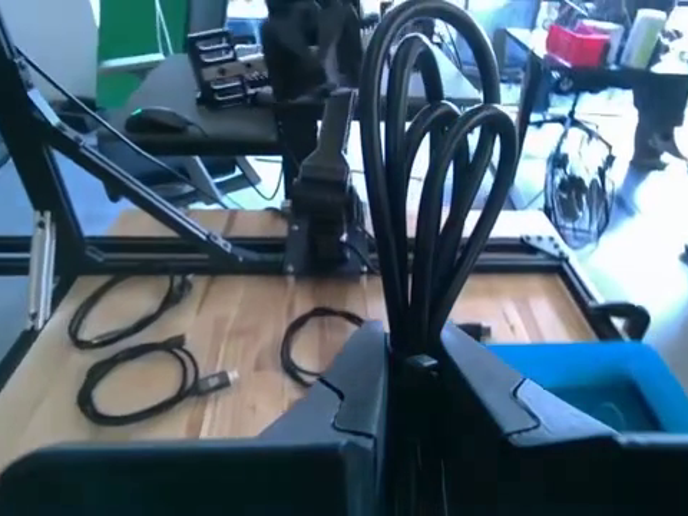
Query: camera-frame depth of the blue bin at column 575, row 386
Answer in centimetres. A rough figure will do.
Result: 54 cm.
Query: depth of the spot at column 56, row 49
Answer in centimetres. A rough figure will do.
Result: 317 cm.
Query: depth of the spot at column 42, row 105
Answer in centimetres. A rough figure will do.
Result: 56 cm.
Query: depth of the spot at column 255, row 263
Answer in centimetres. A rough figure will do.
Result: 70 cm.
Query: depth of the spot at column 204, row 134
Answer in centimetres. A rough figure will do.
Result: 97 cm.
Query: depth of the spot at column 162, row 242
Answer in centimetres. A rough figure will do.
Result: 74 cm.
